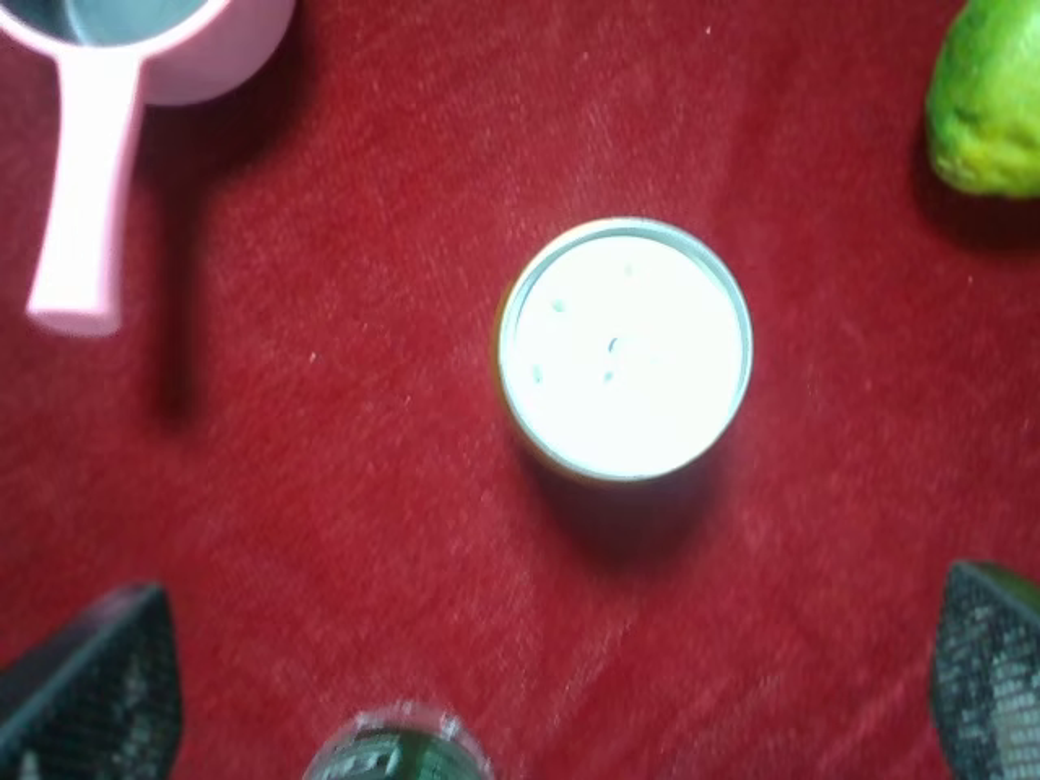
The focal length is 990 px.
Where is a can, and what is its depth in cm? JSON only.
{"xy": [626, 345], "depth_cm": 23.0}
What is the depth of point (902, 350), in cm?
31.9
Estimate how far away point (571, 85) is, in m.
0.320
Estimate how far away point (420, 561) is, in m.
0.319
